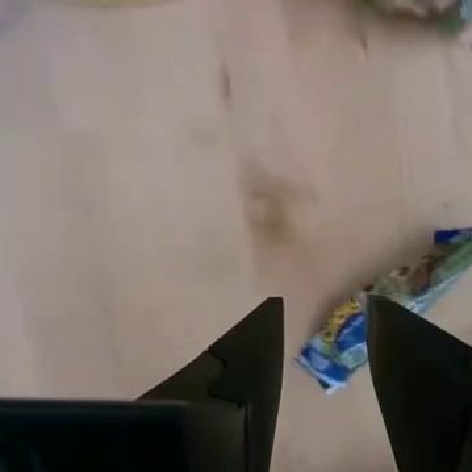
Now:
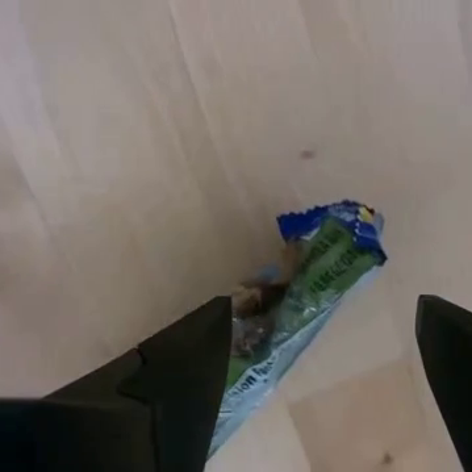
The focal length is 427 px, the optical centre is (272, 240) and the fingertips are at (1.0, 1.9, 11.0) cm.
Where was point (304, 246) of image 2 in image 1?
[446, 247]
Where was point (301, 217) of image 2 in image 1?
[447, 232]
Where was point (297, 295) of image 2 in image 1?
[439, 271]
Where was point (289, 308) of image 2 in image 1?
[436, 277]
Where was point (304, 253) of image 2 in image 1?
[446, 250]
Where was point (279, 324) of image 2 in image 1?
[427, 284]
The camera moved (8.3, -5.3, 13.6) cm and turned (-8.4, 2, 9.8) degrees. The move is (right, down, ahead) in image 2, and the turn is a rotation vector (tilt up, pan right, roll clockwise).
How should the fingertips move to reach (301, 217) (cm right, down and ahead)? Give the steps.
Match in image 1: (447, 232)
Lens distortion: small
With the camera's turn undone = (447, 232) rotated by (8.4, -2, -9.8) degrees = (424, 141)
Parallax in x = 424 − 301 = 123 px
Pixels from centre = 424 − 272 = 152 px
Depth = (focal length × move right − pixels from centre × move ahead) ÷ parallax = (427 × 8.3 − 152 × 13.6) ÷ 123 = (3544.1 − 2067.2) ÷ 123 = 1476.9 ÷ 123 = 12.0 cm
Right of the camera = (x − centre x) × depth ÷ focal length = (301 − 272) × 12.0 ÷ 427 = 0.8 cm
Down from the camera = (y − centre y) × depth ÷ focal length = (217 − 240) × 12.0 ÷ 427 = -0.6 cm
Offset = (right, down, depth) − fingertips = (0.8, -0.6, 12.0) − (1.0, 1.9, 11.0) = (-0.2, -2.5, 1.0) cm
Between the fingers? no
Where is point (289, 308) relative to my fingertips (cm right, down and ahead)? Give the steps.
Match in image 1: (436, 277)
Lens distortion: small
With the camera's turn undone = (436, 277) rotated by (8.4, -2, -9.8) degrees = (418, 188)
Parallax in x = 418 − 289 = 129 px
Pixels from centre = 418 − 272 = 146 px
Depth = (focal length × move right − pixels from centre × move ahead) ÷ parallax = (427 × 8.3 − 146 × 13.6) ÷ 129 = (3544.1 − 1985.6) ÷ 129 = 1558.5 ÷ 129 = 12.1 cm
Right of the camera = (x − centre x) × depth ÷ focal length = (289 − 272) × 12.1 ÷ 427 = 0.5 cm
Down from the camera = (y − centre y) × depth ÷ focal length = (308 − 240) × 12.1 ÷ 427 = 1.9 cm
Offset = (right, down, depth) − fingertips = (0.5, 1.9, 12.1) − (1.0, 1.9, 11.0) = (-0.5, 0.0, 1.1) cm
Between the fingers? maybe
